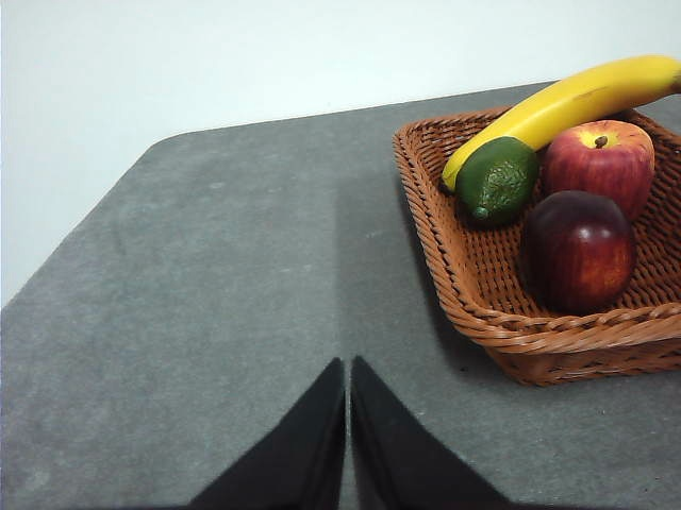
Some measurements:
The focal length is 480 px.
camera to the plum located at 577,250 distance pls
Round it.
About 25 cm.
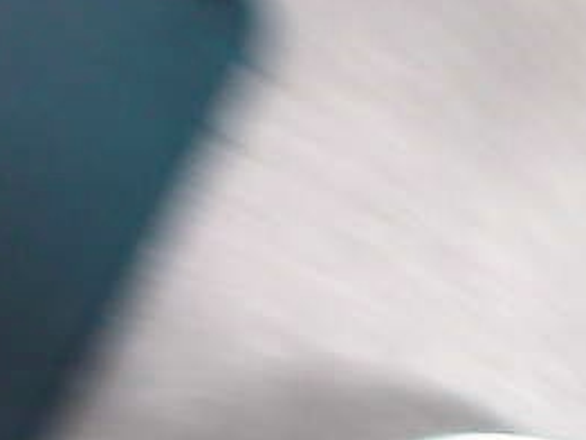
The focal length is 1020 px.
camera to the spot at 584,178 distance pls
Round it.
About 31 cm.
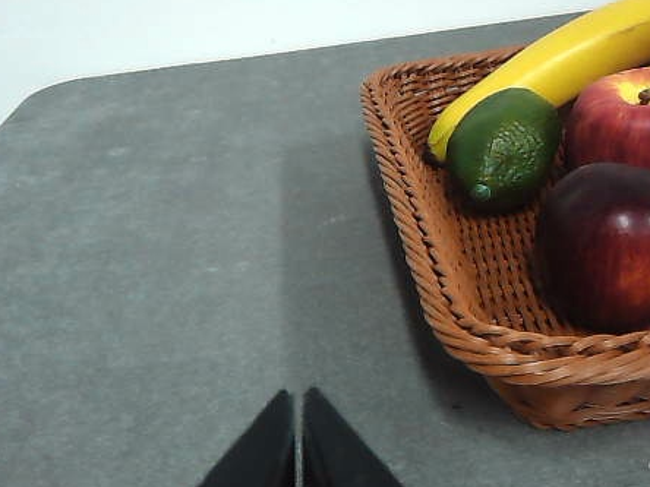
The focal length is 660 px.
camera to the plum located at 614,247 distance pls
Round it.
About 26 cm.
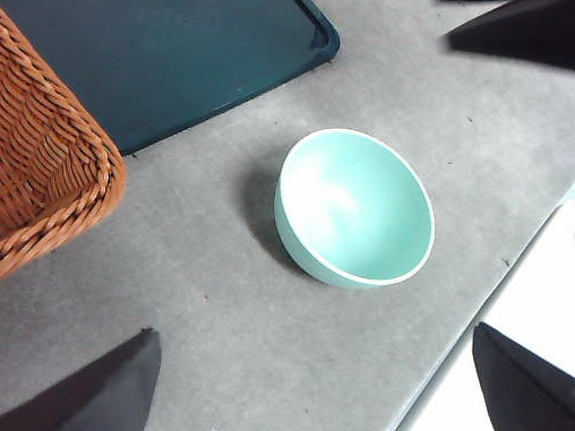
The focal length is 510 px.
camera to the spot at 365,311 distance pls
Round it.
About 38 cm.
